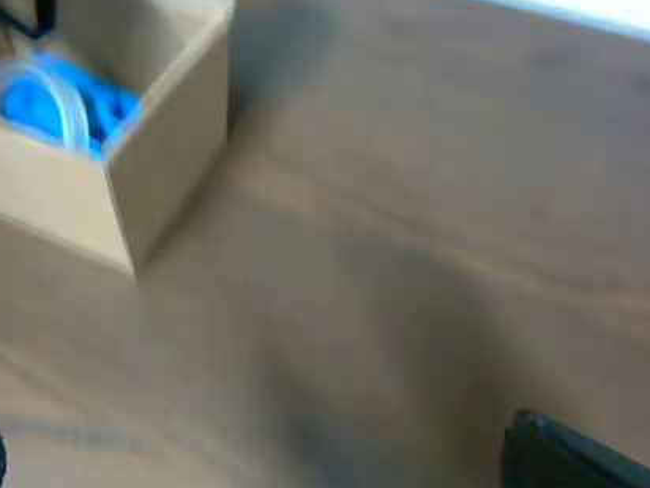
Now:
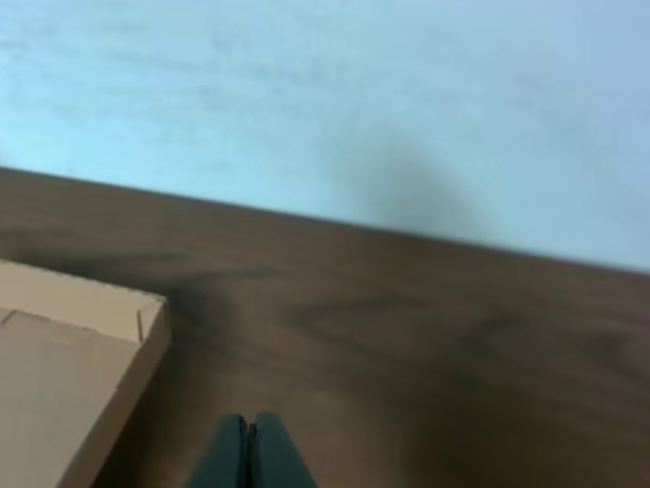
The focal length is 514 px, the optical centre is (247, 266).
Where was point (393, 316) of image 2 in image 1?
[472, 39]
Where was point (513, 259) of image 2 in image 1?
[580, 23]
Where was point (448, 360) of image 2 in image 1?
[516, 70]
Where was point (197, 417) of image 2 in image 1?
[303, 69]
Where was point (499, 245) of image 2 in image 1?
[569, 13]
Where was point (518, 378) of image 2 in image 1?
[572, 88]
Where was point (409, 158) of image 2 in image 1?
out of view
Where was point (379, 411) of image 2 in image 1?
[454, 88]
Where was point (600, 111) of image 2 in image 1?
out of view
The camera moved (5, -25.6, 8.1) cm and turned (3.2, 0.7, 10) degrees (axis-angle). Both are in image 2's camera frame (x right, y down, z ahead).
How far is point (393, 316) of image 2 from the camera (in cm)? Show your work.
Same point in image 1: (472, 39)
Lens distortion: small
Corrected for the turn = (472, 39) rotated by (-3.2, -0.7, -10) degrees = (420, 40)
Shift in y = 40 - 316 = -276 px
Pixels from centre = 40 - 266 = -226 px
Depth = (focal length · move down - pixels from centre · move ahead) / shift = (514 · (-25.6) - (-226) · 8.1) / (-276) = (-13158.4 - (-1830.6)) / (-276) = -11327.8 / (-276) = 41.0 cm
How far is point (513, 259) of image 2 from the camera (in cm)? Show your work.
Same point in image 1: (580, 23)
Lens distortion: small
Corrected for the turn = (580, 23) rotated by (-3.2, -0.7, -10) degrees = (519, 8)
Shift in y = 8 - 259 = -251 px
Pixels from centre = 8 - 266 = -258 px
Depth = (focal length · move down - pixels from centre · move ahead) / shift = (514 · (-25.6) - (-258) · 8.1) / (-251) = (-13158.4 - (-2089.8)) / (-251) = -11068.6 / (-251) = 44.1 cm
